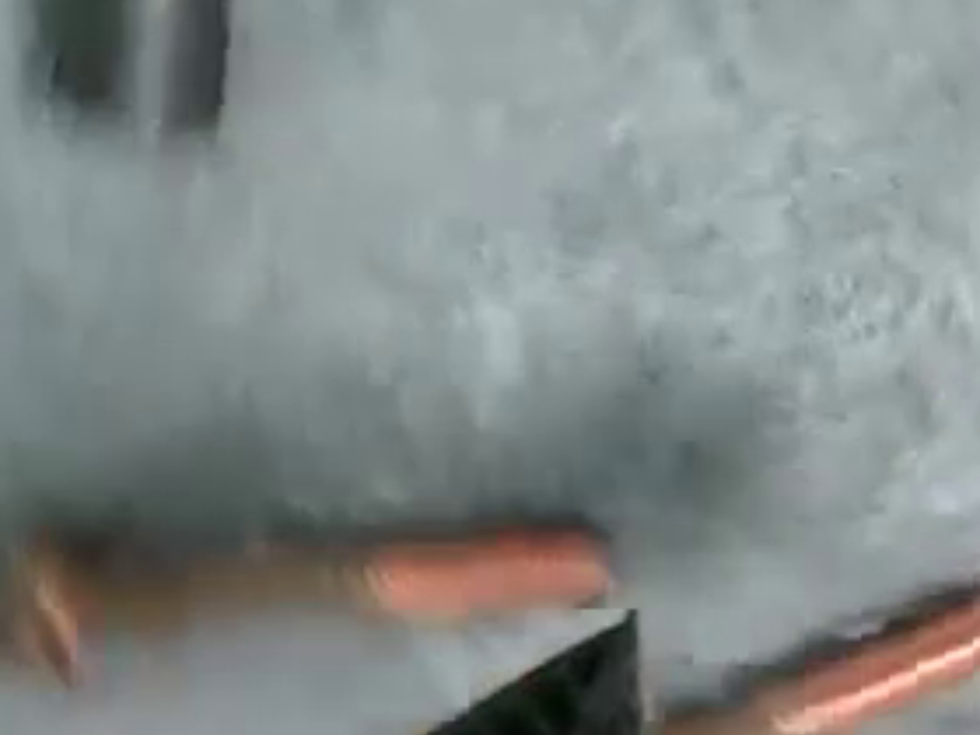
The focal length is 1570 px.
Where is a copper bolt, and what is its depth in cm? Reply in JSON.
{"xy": [68, 596], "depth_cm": 18.7}
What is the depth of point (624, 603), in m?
0.190
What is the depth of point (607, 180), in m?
0.174
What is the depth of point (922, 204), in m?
0.171
